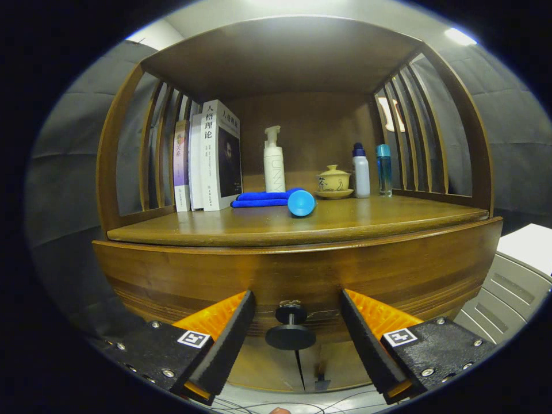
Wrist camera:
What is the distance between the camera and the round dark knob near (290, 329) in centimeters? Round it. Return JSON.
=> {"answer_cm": 10}
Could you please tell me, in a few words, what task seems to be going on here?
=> Possibly opening a drawer.
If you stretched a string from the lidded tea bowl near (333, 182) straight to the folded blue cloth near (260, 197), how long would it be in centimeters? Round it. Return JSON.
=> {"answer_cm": 15}
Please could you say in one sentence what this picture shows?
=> The picture shows a two-fingered gripper in front of a wooden cabinet whose open shelf holds books, bottles, a lidded cup and a blue item.
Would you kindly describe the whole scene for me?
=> A wide-angle view shows a wooden cabinet with slatted sides and an open shelf, with a dark round knob on the front below it. The shelf holds some upright books, a white pump bottle, a blue item, a lidded yellow cup on a saucer and a couple of other bottles. Two gripper fingers with orange inner sides reach in from the bottom of the view.
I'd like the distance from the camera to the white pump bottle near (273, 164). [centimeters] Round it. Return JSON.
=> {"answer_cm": 40}
